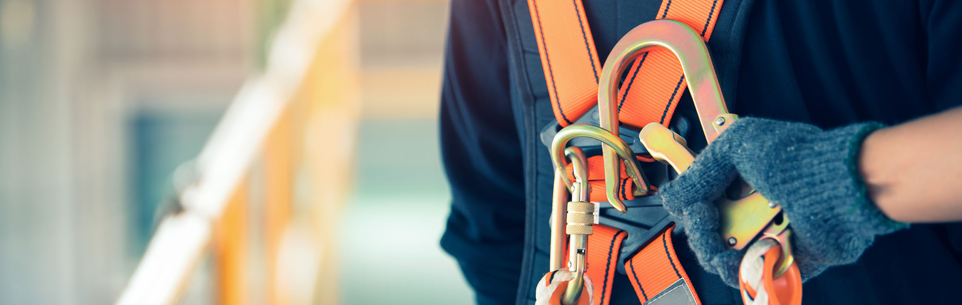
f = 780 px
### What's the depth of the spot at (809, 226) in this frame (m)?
It's about 0.549 meters away.

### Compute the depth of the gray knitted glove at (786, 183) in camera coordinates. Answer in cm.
Estimated at 55.5 centimeters.

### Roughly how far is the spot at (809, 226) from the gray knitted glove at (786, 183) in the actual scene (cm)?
About 3.3 centimeters.

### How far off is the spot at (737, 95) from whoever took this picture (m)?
Roughly 0.680 meters from the viewpoint.

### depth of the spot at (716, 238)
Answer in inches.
About 23.9 inches from the camera.

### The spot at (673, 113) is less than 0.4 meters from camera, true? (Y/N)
N

